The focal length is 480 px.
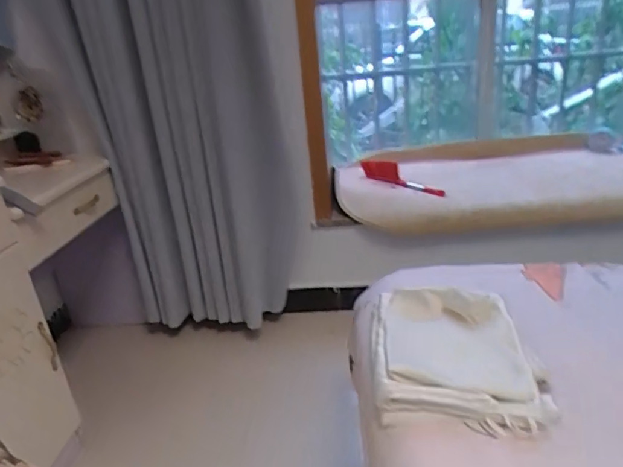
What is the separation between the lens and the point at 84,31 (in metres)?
1.06

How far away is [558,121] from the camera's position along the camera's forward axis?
1.95m

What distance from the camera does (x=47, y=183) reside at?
1239 millimetres

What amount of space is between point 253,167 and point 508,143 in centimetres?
87.3

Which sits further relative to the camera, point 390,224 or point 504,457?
point 390,224

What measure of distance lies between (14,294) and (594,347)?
111.8cm

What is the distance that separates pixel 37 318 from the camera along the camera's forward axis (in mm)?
1034

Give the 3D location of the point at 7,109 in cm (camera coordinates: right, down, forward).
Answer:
(-75.4, -30.8, 118.6)

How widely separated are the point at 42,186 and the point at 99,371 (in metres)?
0.72

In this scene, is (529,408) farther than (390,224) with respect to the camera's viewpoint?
No

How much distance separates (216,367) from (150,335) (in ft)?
0.86

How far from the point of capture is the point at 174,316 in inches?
60.69

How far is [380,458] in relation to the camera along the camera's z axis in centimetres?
62.3

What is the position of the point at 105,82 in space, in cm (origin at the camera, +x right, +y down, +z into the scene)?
(-48.4, -35.6, 112.7)

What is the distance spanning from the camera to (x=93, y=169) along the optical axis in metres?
1.28

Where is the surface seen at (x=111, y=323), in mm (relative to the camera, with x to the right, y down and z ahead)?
(-690, 309, 1649)

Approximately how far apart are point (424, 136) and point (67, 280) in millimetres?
1552

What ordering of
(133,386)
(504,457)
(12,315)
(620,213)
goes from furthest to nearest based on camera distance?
1. (133,386)
2. (620,213)
3. (12,315)
4. (504,457)

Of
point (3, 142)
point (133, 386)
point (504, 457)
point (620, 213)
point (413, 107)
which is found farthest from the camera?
point (413, 107)

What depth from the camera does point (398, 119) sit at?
2.33m

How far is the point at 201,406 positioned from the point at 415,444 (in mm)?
1152

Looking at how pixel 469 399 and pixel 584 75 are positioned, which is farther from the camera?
pixel 584 75

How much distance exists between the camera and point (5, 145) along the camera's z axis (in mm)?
1216
